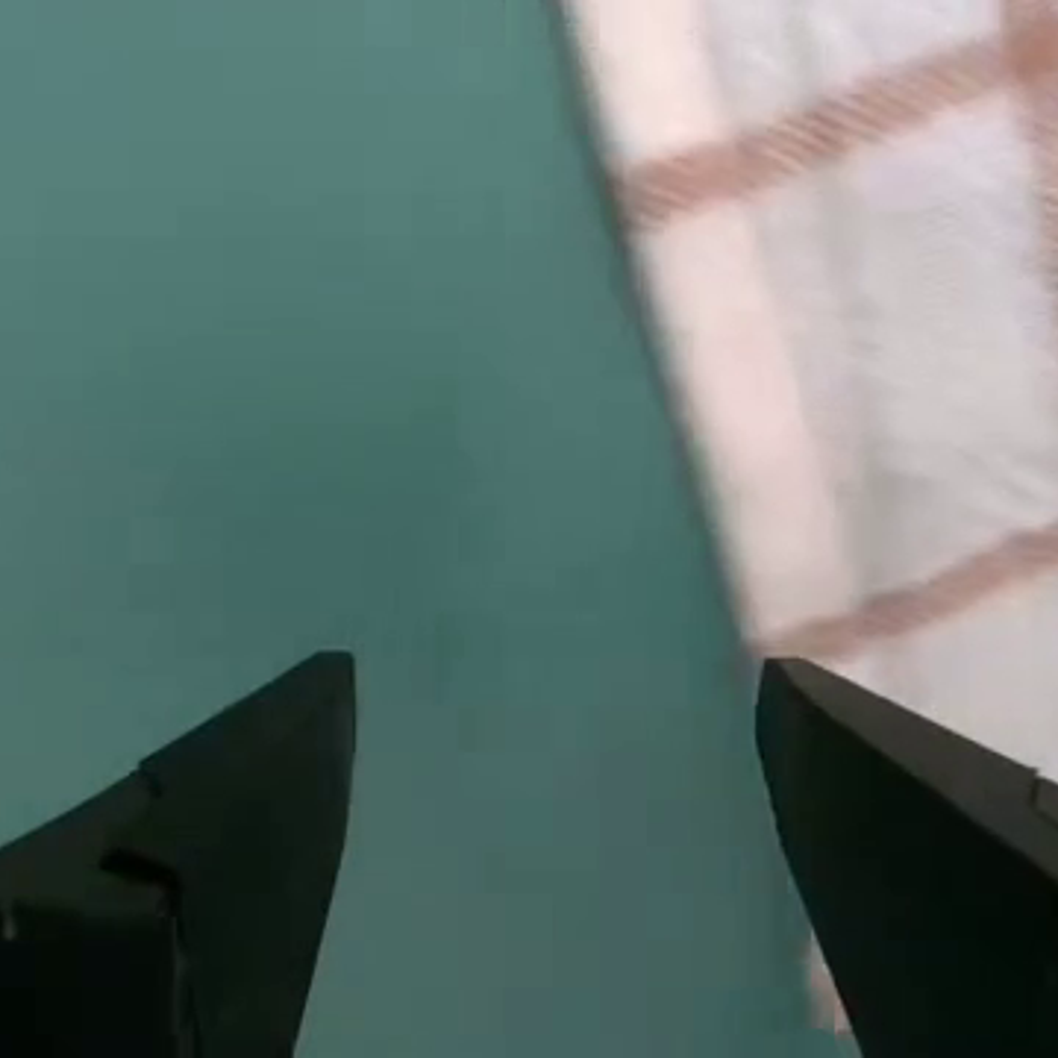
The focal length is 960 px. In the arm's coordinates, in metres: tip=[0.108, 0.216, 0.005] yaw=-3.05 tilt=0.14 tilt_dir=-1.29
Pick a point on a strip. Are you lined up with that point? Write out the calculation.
Strip: pixel (933, 86)
Spot straight below the gripper: (557, 646)
Error right in the picture ≈ 0.041 m
Error up in the picture ≈ 0.068 m
Picture right, in the arm's axes = (cos(yaw), sin(yaw)) = (cos(-3.05), sin(-3.05)) = (-0.996, -0.091)
Picture up, in the arm's axes = (-sin(yaw), cos(yaw)) = (0.091, -0.996)
Move = error right · picture right + error up · picture up = 0.041 · (-0.996, -0.091) + 0.068 · (0.091, -0.996) = (-0.035, -0.071) m
New position = tip + move = (0.108, 0.216) + (-0.035, -0.071) = (0.073, 0.145) m
Distance to move = √((-0.035)² + (-0.071)²) = 0.079 m
Lined up (within 0.02 m)? 0.079 ≥ 0.02, so no
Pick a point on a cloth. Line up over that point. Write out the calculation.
Cloth: pixel (1009, 218)
Spot straight below the gripper: (557, 646)
Error right in the picture ≈ 0.052 m
Error up in the picture ≈ 0.053 m
Picture right, in the arm's axes = (cos(yaw), sin(yaw)) = (cos(-3.05), sin(-3.05)) = (-0.996, -0.091)
Picture up, in the arm's axes = (-sin(yaw), cos(yaw)) = (0.091, -0.996)
Move = error right · picture right + error up · picture up = 0.052 · (-0.996, -0.091) + 0.053 · (0.091, -0.996) = (-0.047, -0.058) m
New position = tip + move = (0.108, 0.216) + (-0.047, -0.058) = (0.061, 0.158) m
Distance to move = √((-0.047)² + (-0.058)²) = 0.075 m
Lined up before moving (within 0.02 m)? 0.075 ≥ 0.02, so no
